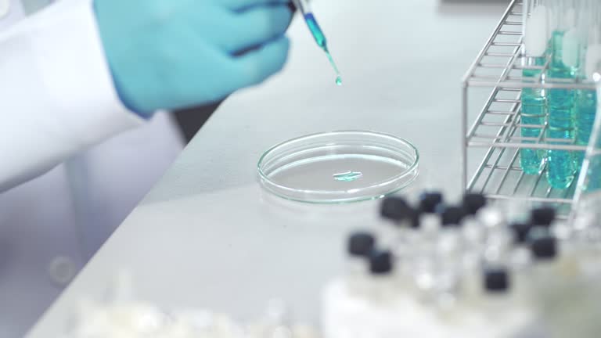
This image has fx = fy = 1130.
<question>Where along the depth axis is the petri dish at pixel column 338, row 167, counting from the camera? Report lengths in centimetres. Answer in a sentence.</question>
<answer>The petri dish at pixel column 338, row 167 has a depth from the camera of 67.8 cm.</answer>
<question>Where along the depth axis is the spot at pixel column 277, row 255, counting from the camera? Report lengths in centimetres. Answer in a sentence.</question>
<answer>The spot at pixel column 277, row 255 has a depth from the camera of 57.5 cm.</answer>
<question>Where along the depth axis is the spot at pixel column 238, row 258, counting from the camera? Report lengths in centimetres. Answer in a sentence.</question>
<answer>The spot at pixel column 238, row 258 has a depth from the camera of 57.5 cm.</answer>
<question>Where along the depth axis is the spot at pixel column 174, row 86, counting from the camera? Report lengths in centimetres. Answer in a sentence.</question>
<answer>The spot at pixel column 174, row 86 has a depth from the camera of 63.0 cm.</answer>
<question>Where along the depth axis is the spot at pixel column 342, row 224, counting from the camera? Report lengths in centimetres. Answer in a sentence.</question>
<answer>The spot at pixel column 342, row 224 has a depth from the camera of 60.1 cm.</answer>
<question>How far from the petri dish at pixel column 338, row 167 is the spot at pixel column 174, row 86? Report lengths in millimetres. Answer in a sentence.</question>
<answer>Measured in 3D, the distance from the spot at pixel column 174, row 86 to the petri dish at pixel column 338, row 167 is 114 mm.</answer>
